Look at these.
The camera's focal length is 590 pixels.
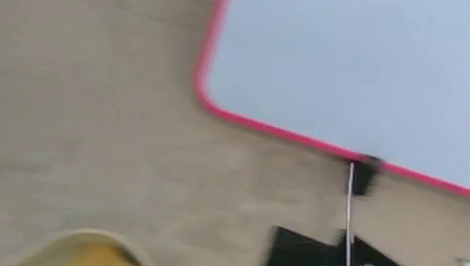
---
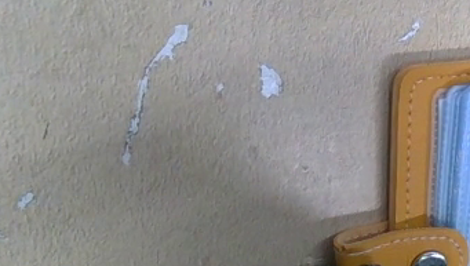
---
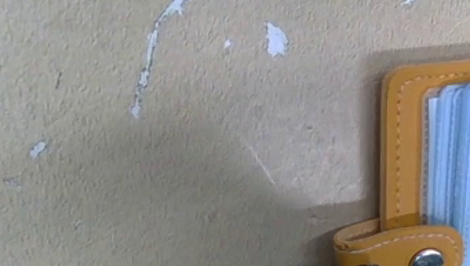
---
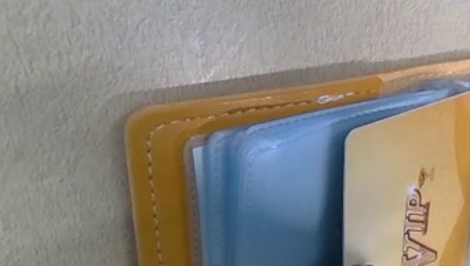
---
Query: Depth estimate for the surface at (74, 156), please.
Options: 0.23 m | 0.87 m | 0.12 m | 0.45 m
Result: 0.12 m
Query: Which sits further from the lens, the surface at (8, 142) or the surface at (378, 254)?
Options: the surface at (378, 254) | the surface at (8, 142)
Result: the surface at (378, 254)
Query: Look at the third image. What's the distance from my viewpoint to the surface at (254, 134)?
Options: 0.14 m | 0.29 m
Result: 0.14 m
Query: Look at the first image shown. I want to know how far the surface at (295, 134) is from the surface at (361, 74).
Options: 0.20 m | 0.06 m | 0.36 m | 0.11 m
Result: 0.06 m
